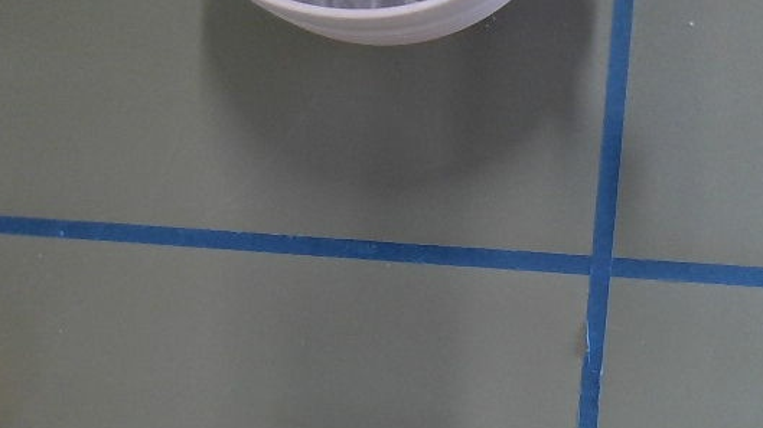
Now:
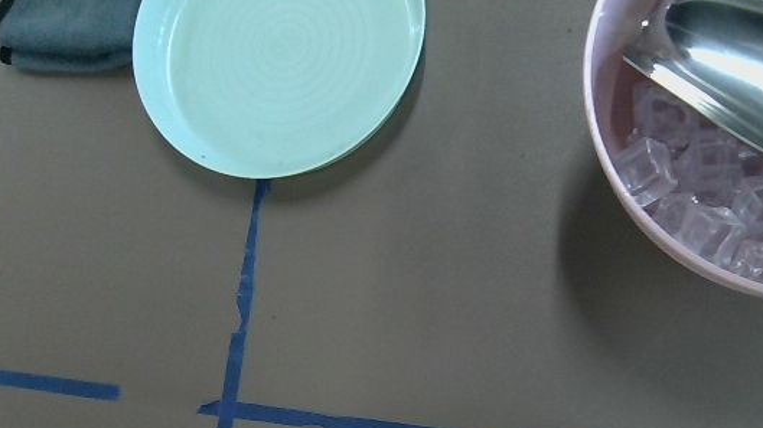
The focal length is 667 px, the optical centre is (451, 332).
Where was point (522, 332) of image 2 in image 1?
[168, 116]
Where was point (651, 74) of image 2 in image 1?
out of view
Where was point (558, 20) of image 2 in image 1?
out of view
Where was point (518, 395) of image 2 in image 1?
[166, 182]
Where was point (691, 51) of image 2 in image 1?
out of view
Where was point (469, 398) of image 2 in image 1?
[117, 189]
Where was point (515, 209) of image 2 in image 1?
out of view
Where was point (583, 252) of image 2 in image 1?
[226, 28]
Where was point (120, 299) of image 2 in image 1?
out of view
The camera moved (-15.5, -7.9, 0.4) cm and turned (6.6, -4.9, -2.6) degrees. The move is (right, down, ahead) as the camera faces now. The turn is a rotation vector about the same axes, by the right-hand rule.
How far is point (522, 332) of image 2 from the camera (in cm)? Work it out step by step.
In image 1: (168, 116)
Lens distortion: small
Corrected for the turn = (168, 116) rotated by (-6.6, 4.9, 2.6) degrees = (248, 193)
Disparity in x = 248 − 522 = -274 px
Pixels from centre = 248 − 451 = -203 px
Depth = (focal length × move right − pixels from centre × move ahead) / disparity = (667 × (-15.5) − (-203) × 0.4) / (-274) = (-10338.5 − (-81.2)) / (-274) = -10257.3 / (-274) = 37.4 cm
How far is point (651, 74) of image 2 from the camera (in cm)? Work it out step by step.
In image 1: out of view, so can't triangulate
Depth by eye ≈ 31.2 cm
